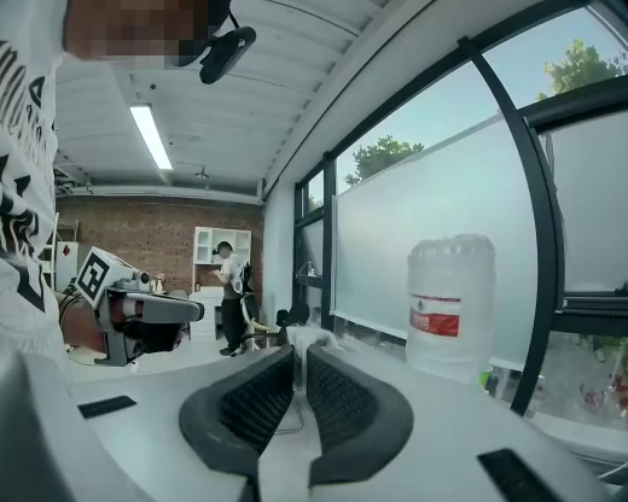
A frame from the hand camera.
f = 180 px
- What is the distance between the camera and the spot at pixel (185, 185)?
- Its depth is about 291.8 cm.
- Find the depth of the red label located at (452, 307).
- Its depth is about 38.8 cm.
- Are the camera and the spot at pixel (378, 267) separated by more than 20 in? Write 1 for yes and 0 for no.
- 1
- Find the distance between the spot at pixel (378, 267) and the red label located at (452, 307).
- ~102.8 cm
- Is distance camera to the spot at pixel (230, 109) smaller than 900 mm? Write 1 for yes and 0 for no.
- 0
